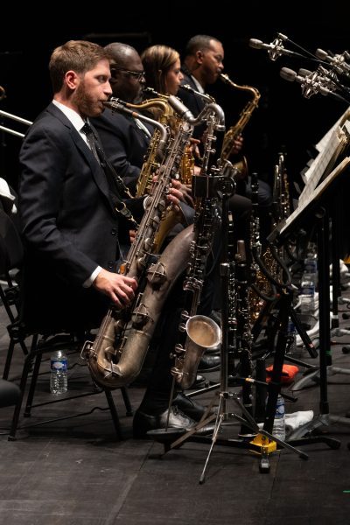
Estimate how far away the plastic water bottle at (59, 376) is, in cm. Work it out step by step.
Edge pixels: (58, 350), (58, 396)
Physical size parallel to the image plane ~ 21.3 cm
Apparent size = 396 - 350 = 46 px
Focal length ~ 1880 px
Depth = focal length * physical size / apparent size = 1880 * 21.3 / 46 = 870.5 cm
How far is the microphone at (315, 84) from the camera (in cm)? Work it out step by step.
Edge pixels: (280, 71), (349, 102)
Physical size parallel to the image plane ~ 31.5 cm
Apparent size = sqrt((349 - 280)**2 + (102 - 71)**2) = 76 px
Depth = focal length * physical size / apparent size = 1880 * 31.5 / 76 = 779.2 cm
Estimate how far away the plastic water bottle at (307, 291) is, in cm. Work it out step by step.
Edge pixels: (306, 273), (306, 313)
Physical size parallel to the image plane ~ 25.6 cm
Apparent size = 313 - 273 = 40 px
Depth = focal length * physical size / apparent size = 1880 * 25.6 / 40 = 1203.2 cm
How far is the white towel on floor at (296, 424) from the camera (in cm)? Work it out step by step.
Edge pixels: (285, 432), (313, 412)
Physical size parallel to the image plane ~ 14.0 cm
Apparent size = sqrt((313 - 285)**2 + (432 - 412)**2) = 34 px
Depth = focal length * physical size / apparent size = 1880 * 14.0 / 34 = 774.1 cm
